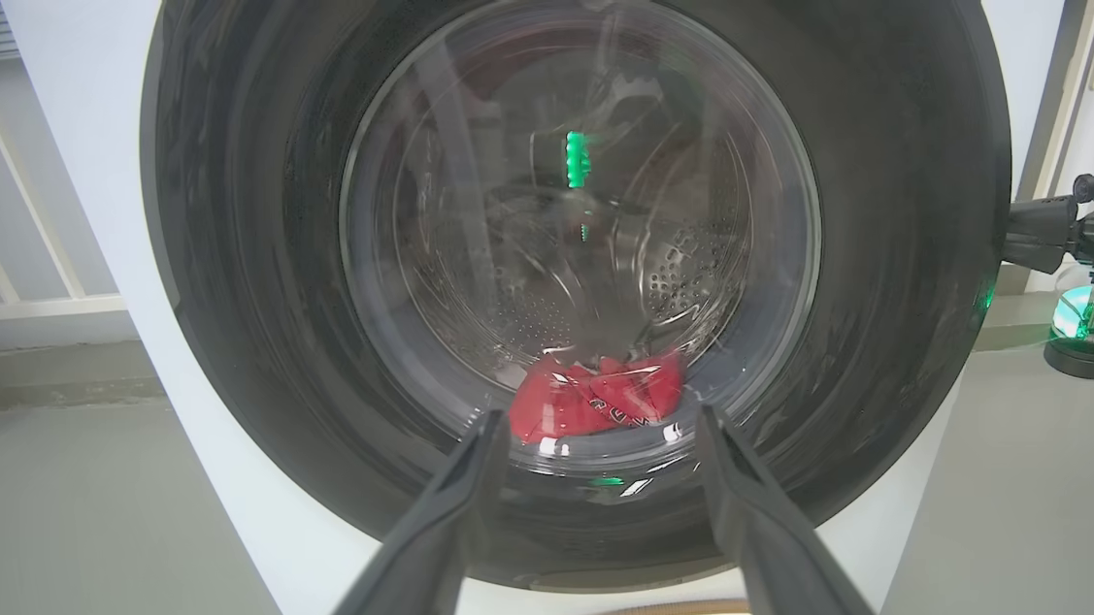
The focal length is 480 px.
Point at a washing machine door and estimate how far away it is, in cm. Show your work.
Location: (901, 290)
Endpoints: (166, 295), (978, 295)
Size in pixels = 978 - 166 = 812 px
True size: about 46.8 cm
Distance = focal length * true size / size in pixels = 480 * 46.8 / 812 = 27.7 cm
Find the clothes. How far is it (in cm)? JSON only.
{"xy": [594, 398], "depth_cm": 41.7}
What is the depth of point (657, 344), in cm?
40.9
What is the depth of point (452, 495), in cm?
8.2
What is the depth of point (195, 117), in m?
0.232
